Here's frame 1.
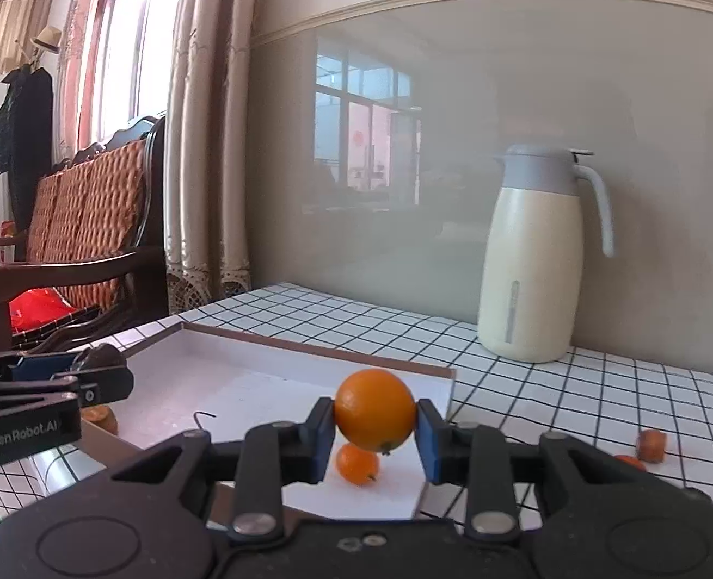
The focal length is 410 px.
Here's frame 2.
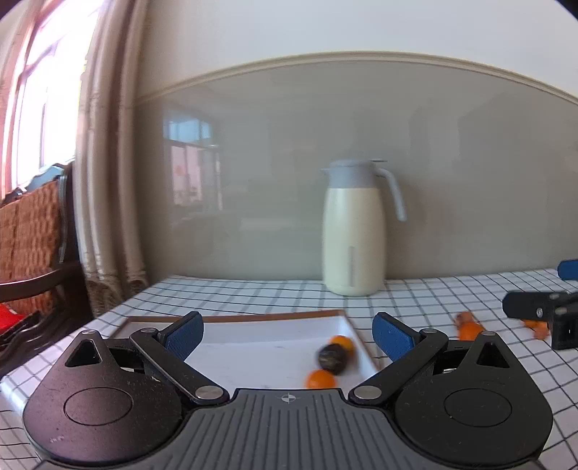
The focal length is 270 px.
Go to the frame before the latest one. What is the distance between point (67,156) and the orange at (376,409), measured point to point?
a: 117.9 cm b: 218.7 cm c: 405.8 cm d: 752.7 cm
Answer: b
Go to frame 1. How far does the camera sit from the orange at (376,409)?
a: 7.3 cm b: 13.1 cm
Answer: b
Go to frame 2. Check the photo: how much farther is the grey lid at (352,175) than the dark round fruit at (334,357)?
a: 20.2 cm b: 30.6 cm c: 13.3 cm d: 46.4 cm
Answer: a
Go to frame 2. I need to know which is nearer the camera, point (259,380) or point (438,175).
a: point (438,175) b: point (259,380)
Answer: b
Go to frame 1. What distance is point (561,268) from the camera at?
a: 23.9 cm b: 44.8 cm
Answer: b
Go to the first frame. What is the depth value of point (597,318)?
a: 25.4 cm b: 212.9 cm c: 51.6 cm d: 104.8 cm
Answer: c
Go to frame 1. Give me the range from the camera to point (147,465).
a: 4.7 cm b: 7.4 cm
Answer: b
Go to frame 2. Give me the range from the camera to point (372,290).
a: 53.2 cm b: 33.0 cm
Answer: a
